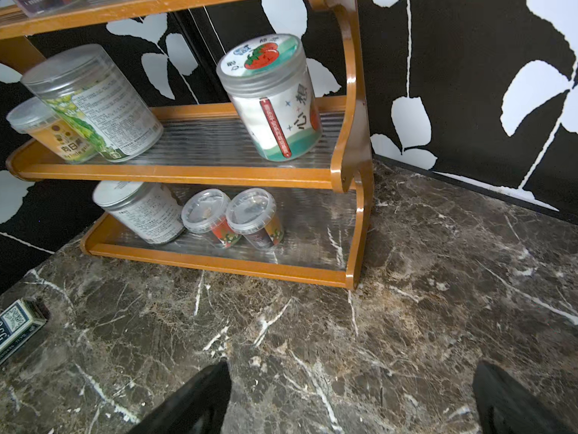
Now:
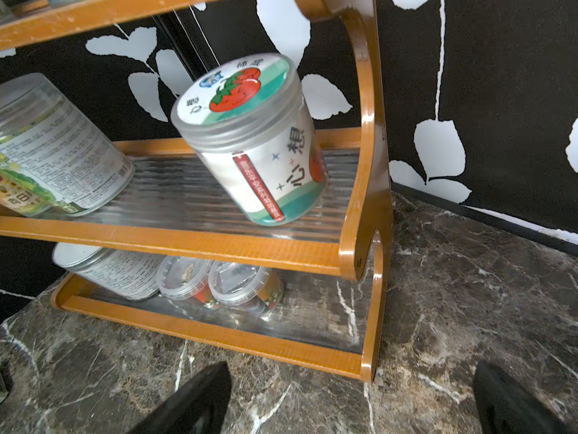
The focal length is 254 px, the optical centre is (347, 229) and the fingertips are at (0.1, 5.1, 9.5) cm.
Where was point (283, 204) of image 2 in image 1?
[291, 142]
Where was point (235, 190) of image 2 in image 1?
[257, 129]
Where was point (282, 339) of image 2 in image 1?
[285, 265]
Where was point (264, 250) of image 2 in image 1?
[277, 175]
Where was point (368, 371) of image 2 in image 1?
[351, 280]
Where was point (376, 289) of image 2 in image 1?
[358, 220]
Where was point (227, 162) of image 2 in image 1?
[255, 105]
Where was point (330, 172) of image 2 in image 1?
[324, 128]
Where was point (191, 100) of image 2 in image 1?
[230, 62]
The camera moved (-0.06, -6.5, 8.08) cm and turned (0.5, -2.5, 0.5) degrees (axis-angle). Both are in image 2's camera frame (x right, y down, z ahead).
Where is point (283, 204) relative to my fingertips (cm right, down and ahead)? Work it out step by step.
Match in image 1: (291, 142)
Lens distortion: small, but non-square pixels can throw off triangulation
Estimated depth ≈ 19.4 cm
Right of the camera ≈ -4.9 cm
Down from the camera ≈ -1.7 cm
Offset = (right, down, depth) − fingertips = (-4.9, -1.7, 19.4) − (0.1, 5.1, 9.5) = (-5.0, -6.8, 9.9) cm
Would closing now pinch that exact spot? no
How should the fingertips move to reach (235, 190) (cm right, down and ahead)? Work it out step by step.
Match in image 1: (257, 129)
Lens distortion: small, but non-square pixels can throw off triangulation
Estimated depth ≈ 18.1 cm
Right of the camera ≈ -8.1 cm
Down from the camera ≈ -2.6 cm
Offset = (right, down, depth) − fingertips = (-8.1, -2.6, 18.1) − (0.1, 5.1, 9.5) = (-8.2, -7.7, 8.6) cm
Would closing now pinch that exact spot? no
